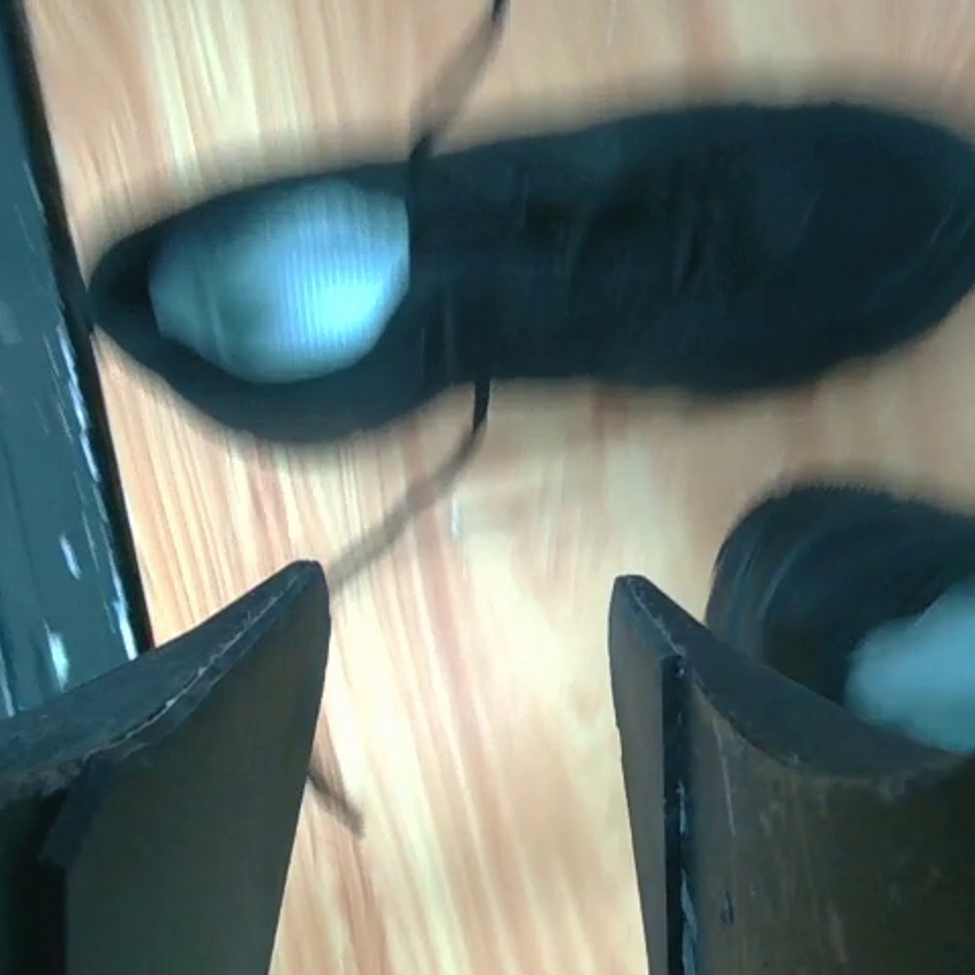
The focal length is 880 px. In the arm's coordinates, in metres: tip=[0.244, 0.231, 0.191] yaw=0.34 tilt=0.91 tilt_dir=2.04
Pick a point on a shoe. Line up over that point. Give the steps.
Shoe: at (713, 248)
Going straight down, the gripper lands at: (567, 539)
Gap right in the picture ≈ 0.048 m
Gap up in the picture ≈ 0.082 m
Picture right, in the arm's axes = (cos(yaw), sin(yaw)) = (cos(0.34), sin(0.34)) = (0.943, 0.333)
Picture up, in the arm's axes = (-sin(yaw), cos(yaw)) = (-0.333, 0.943)
Move = gap right * picture right + gap up * picture up = 0.048 * (0.943, 0.333) + 0.082 * (-0.333, 0.943) = (0.018, 0.093) m
Target = tip + move = (0.244, 0.231) + (0.018, 0.093) = (0.262, 0.324) m
Length of the move = sqrt(0.018^2 + 0.093^2) = 0.095 m
Lined up to begin with (within 0.02 m)? 0.095 >= 0.02, so no
